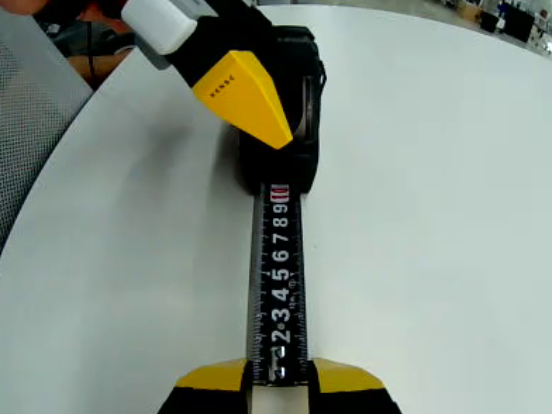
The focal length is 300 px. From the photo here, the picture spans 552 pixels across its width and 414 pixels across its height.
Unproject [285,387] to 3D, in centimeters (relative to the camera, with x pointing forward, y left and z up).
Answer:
(11.3, -0.4, -7.8)

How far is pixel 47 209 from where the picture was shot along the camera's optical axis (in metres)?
0.185

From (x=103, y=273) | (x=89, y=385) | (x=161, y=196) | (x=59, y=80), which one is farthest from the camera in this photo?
(x=59, y=80)

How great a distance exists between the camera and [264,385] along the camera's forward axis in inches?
4.14

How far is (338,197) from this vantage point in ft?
0.591

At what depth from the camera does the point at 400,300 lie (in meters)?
0.139

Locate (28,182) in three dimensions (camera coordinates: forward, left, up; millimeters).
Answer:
(222, 245, 28)

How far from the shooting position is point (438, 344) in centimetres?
12.3

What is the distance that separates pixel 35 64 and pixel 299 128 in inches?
12.16

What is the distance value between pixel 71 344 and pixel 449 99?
37.1 cm

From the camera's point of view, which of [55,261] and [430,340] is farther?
[55,261]

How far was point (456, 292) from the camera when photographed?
0.139 metres

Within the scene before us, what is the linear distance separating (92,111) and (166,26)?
229 millimetres

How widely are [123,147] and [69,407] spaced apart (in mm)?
197

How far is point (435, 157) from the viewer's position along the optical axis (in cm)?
20.3

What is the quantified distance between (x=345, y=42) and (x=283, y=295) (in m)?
0.335

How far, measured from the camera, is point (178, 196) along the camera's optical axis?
0.186 m

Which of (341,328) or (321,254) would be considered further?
(321,254)

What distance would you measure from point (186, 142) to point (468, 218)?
0.684 feet

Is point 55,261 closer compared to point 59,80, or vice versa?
point 55,261

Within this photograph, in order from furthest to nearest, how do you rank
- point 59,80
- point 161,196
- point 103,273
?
1. point 59,80
2. point 161,196
3. point 103,273

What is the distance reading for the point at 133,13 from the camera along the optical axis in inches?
3.70

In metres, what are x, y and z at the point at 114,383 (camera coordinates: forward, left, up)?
(0.114, 0.080, -0.087)
